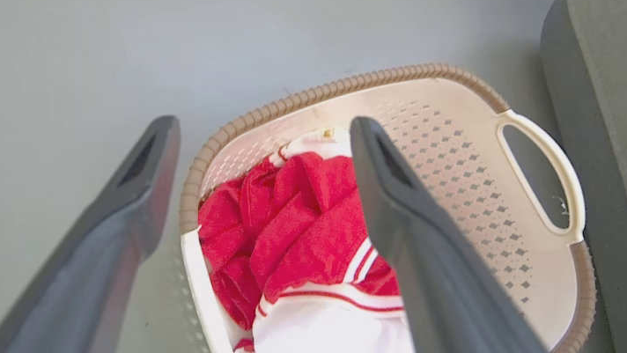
**Distance from camera to the basket located at 453,156: does it exceed 9 inches? Yes or no?**
yes

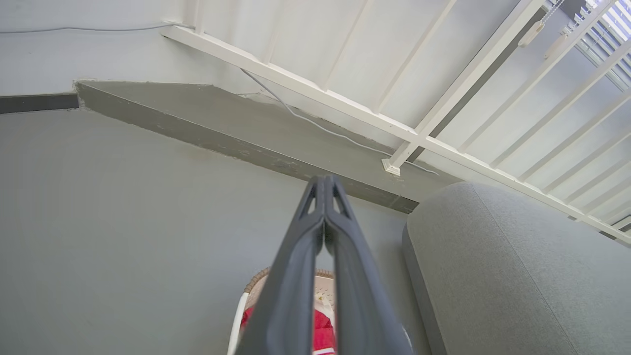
**Distance from camera to the spot at 250,126: does it exceed 60 inches? Yes or no?**
no

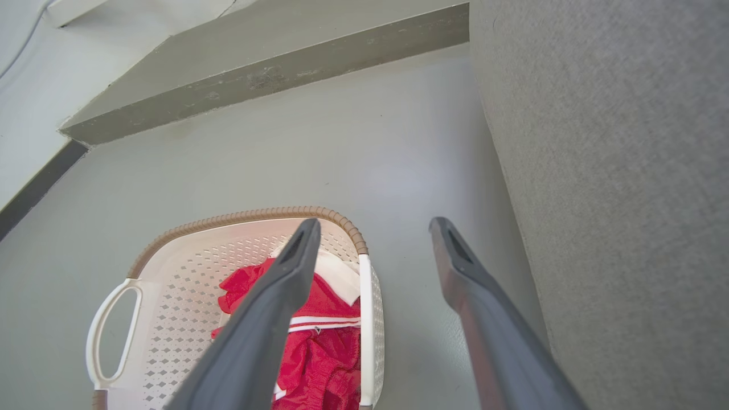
**Distance from camera to the raised step located at 257,74: does it exceed 15 inches? Yes or no?**
yes

